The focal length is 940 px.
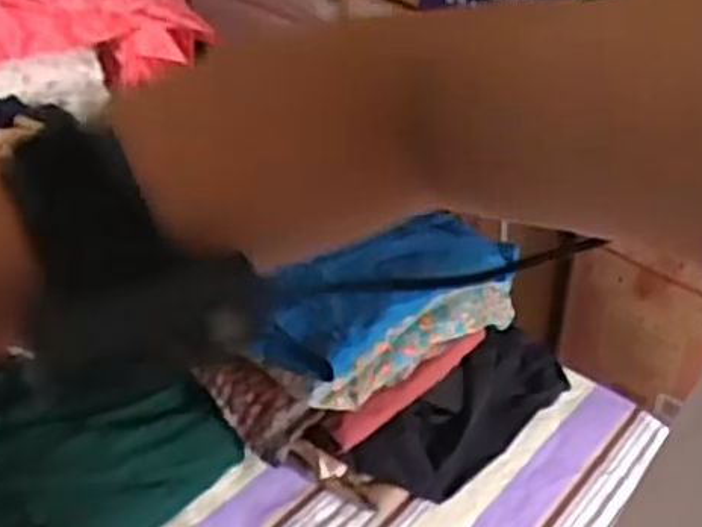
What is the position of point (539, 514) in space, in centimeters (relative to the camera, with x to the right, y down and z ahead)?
(23.3, 30.9, 115.9)

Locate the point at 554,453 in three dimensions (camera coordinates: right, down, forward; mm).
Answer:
(268, 250, 1225)

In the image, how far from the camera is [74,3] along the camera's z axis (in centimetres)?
139.2

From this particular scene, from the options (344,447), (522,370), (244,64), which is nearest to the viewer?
(244,64)

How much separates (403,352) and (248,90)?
0.812 metres

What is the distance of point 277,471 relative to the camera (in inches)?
46.60

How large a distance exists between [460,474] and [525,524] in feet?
0.327

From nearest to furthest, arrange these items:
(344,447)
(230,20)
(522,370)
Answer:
(344,447), (522,370), (230,20)

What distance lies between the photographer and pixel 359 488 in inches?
45.55

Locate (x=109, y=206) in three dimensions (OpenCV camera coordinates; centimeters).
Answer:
(-7.5, -1.8, 31.2)

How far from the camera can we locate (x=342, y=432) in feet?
3.704

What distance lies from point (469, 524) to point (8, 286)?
0.920 meters

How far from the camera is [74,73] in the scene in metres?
1.473

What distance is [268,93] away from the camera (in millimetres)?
339

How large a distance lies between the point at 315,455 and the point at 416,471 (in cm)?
12.2

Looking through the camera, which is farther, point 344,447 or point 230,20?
point 230,20

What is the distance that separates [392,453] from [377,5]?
2.280 ft

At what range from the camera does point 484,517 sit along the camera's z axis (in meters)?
1.143

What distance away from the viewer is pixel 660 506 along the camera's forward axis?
0.270 metres

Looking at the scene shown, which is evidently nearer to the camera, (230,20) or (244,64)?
(244,64)

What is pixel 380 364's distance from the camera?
111.5cm

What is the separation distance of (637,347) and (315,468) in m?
0.537

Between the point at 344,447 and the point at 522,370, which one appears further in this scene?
the point at 522,370
